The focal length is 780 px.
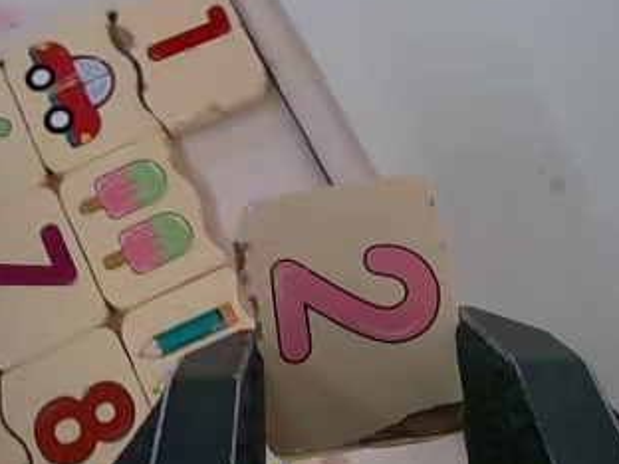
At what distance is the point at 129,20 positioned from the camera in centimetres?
18.6

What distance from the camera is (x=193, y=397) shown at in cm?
7.7

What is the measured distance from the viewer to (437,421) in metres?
0.092

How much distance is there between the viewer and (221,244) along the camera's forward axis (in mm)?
168

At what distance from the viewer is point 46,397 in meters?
0.157

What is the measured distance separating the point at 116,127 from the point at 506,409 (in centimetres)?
12.4

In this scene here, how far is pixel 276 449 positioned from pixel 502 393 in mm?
28

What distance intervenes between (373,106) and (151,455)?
4.96 inches

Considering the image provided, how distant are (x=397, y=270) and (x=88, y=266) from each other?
3.52 inches

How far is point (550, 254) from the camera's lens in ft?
0.559

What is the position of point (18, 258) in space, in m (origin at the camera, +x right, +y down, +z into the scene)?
(-0.064, 0.006, 0.167)

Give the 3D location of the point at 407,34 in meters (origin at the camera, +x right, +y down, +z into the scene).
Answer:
(0.023, -0.046, 0.188)

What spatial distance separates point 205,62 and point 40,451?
9.4 centimetres

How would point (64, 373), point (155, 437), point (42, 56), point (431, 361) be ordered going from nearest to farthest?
point (155, 437)
point (431, 361)
point (64, 373)
point (42, 56)

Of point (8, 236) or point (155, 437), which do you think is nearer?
point (155, 437)

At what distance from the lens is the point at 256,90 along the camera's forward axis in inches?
7.09

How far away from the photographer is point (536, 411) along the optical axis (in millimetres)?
72

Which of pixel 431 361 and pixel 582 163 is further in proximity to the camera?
pixel 582 163

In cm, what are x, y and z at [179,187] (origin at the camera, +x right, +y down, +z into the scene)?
(-2.9, -1.0, 17.2)

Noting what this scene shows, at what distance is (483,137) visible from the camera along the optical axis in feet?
0.589

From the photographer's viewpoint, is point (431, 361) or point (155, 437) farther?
point (431, 361)

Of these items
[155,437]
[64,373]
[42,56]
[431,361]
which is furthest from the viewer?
[42,56]

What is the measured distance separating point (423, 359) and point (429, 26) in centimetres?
11.5
